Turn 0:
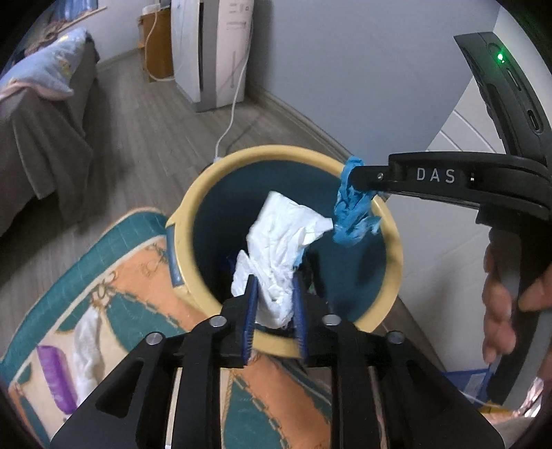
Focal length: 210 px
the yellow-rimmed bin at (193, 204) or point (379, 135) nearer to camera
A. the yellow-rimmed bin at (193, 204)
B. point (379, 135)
A
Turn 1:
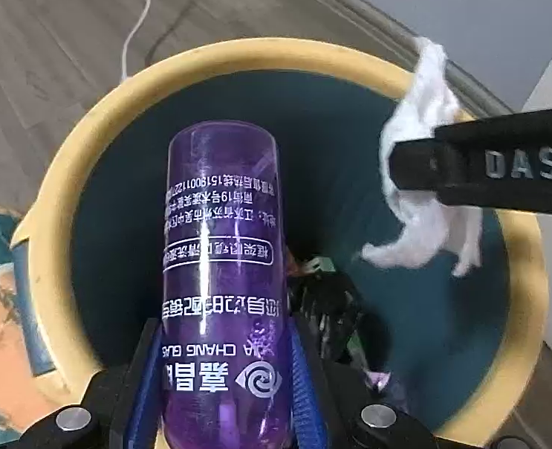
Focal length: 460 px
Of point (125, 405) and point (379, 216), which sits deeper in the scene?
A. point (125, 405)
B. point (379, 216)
B
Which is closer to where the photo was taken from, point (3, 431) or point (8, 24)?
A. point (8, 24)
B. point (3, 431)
B
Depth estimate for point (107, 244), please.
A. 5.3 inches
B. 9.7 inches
B
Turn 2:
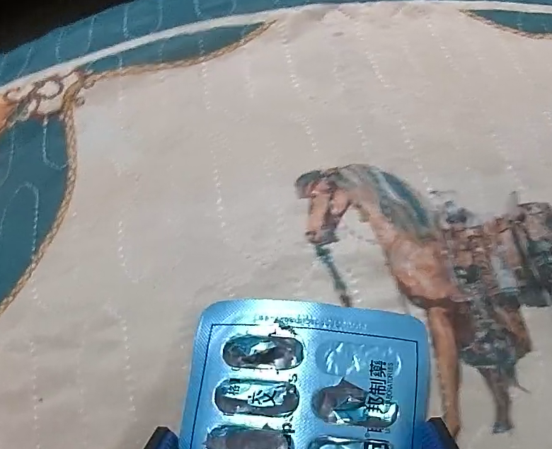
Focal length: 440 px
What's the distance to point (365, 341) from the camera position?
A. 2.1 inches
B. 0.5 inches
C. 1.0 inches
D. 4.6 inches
D
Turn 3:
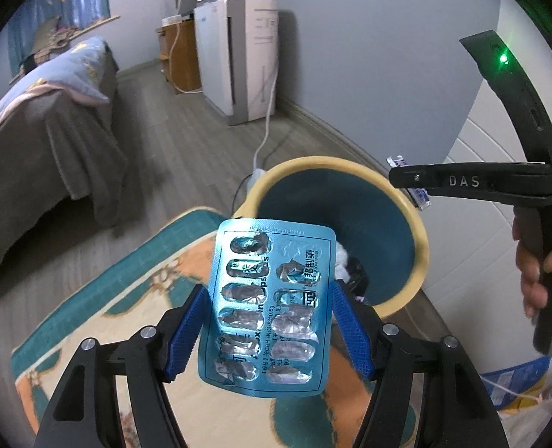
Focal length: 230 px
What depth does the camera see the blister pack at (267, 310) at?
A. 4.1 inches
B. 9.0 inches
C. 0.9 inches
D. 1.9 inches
A
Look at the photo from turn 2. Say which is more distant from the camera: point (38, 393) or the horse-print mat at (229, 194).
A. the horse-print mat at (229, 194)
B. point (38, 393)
A
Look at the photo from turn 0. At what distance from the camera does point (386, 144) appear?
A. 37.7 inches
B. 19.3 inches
B
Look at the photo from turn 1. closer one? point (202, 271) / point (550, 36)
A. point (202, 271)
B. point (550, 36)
A
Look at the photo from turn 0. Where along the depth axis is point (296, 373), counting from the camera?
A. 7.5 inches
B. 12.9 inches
A
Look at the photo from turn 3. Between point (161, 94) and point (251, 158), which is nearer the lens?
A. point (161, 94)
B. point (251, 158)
B
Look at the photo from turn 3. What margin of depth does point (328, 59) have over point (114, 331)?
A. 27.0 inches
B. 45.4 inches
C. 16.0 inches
C
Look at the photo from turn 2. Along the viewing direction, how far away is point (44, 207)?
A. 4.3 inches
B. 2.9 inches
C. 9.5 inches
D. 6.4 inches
D
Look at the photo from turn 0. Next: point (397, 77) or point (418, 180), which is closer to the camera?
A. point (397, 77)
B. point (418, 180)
B
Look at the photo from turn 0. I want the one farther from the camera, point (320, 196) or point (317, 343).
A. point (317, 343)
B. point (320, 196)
B
